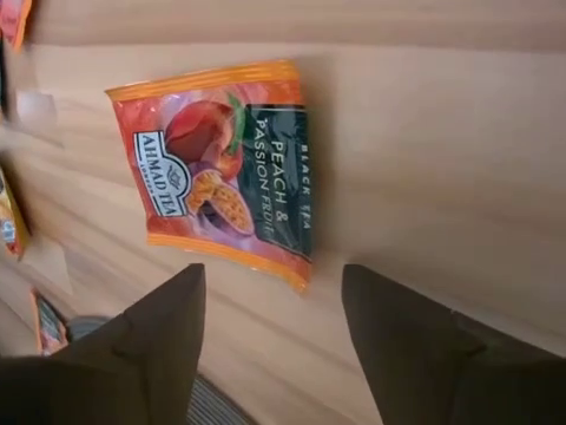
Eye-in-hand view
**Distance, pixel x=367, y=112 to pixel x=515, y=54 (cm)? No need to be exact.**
3 centimeters

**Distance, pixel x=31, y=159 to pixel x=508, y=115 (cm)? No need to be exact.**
23 centimeters

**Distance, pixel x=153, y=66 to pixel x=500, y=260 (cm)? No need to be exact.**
12 centimeters

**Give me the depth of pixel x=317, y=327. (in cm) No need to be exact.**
12 centimeters

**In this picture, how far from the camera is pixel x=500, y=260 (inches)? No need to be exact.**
3 inches

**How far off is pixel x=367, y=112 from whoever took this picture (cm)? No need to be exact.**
9 centimeters

